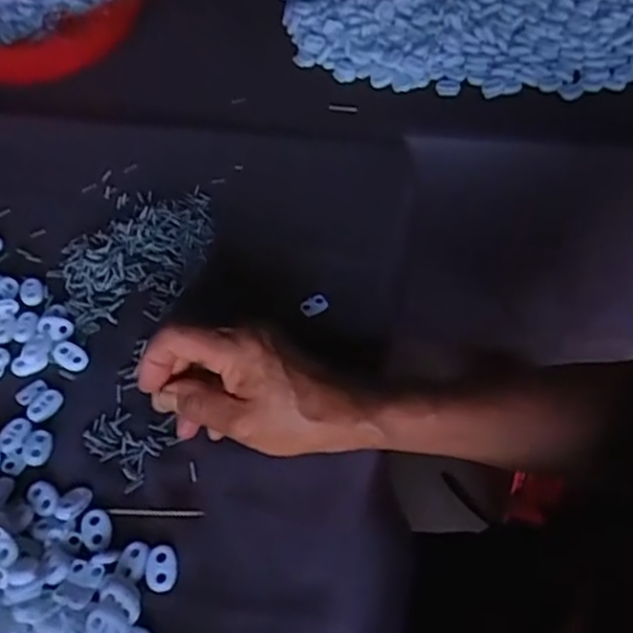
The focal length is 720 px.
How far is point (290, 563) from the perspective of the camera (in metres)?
0.38

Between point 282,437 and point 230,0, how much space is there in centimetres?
54.5

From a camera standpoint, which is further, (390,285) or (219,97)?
(390,285)

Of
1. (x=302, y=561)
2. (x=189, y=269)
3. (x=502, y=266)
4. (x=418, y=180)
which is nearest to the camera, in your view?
(x=302, y=561)

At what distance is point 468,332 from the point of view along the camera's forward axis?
77.3cm

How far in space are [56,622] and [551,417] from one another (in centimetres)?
27.2

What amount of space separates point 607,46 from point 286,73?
29.6cm

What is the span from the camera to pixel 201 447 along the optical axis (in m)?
0.42

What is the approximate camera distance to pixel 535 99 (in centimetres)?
62.8

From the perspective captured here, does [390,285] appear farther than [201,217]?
Yes

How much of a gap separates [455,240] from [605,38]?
22.6 centimetres

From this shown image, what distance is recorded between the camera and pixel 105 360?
469 mm

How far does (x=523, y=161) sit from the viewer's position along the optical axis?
59.7 cm

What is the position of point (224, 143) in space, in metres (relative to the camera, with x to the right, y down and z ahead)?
(-0.081, -0.153, 0.632)

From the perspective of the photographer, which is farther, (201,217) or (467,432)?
(201,217)

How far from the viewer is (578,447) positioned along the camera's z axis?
38.2cm

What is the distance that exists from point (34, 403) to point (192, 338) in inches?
5.30

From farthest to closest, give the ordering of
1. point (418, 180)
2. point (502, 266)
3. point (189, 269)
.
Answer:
point (502, 266) → point (418, 180) → point (189, 269)

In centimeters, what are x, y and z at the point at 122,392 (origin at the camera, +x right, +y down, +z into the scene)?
(-11.9, 4.7, 45.2)

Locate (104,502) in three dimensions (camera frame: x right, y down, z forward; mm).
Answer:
(-117, 103, 410)

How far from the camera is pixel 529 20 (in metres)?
0.65

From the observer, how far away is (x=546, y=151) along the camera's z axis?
58.8 centimetres

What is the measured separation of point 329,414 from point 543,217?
354mm
